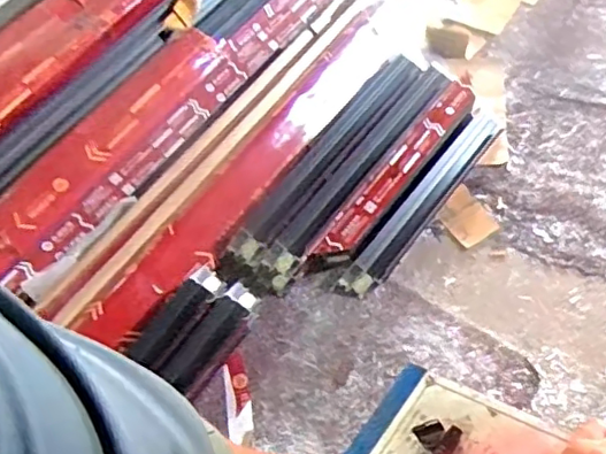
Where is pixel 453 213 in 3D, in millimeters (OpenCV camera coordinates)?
(408, -37, 1790)

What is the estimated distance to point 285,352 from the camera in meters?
1.672

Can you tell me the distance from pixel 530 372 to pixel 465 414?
3.131 ft

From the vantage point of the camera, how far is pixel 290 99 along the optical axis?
2029 millimetres

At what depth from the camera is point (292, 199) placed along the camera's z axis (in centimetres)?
181.4

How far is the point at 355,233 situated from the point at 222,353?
44.3cm

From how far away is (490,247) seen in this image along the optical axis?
1710mm

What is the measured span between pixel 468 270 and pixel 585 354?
1.151ft

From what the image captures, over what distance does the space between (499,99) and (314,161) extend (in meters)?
0.596

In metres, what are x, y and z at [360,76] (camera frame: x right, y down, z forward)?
(0.188, -0.486, 2.170)

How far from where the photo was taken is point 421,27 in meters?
2.163

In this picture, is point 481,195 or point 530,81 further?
point 530,81

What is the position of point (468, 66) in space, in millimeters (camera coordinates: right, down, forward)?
(510, -497, 2033)

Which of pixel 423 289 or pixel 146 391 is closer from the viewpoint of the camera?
pixel 146 391

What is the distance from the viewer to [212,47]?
7.096ft

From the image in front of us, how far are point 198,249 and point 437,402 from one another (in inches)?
47.59

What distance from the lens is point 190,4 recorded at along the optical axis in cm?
230.0

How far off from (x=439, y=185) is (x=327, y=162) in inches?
12.26

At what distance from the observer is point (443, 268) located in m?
1.700

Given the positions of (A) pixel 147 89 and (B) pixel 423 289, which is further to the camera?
(A) pixel 147 89

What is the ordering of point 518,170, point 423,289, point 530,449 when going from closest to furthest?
1. point 530,449
2. point 423,289
3. point 518,170

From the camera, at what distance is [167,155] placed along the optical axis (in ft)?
6.585

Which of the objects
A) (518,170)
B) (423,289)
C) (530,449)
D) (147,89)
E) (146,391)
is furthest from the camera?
(147,89)
